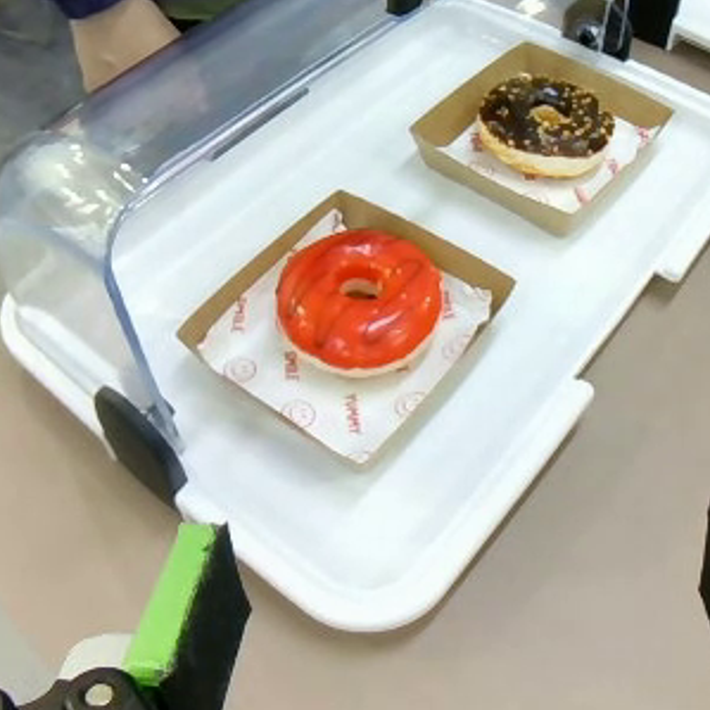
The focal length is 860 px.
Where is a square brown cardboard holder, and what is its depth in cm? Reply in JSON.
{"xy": [440, 127], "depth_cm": 57.5}
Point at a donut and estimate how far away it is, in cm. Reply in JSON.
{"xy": [362, 293], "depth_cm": 47.1}
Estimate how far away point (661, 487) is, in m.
0.431
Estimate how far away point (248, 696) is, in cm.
35.9
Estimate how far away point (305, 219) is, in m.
0.509
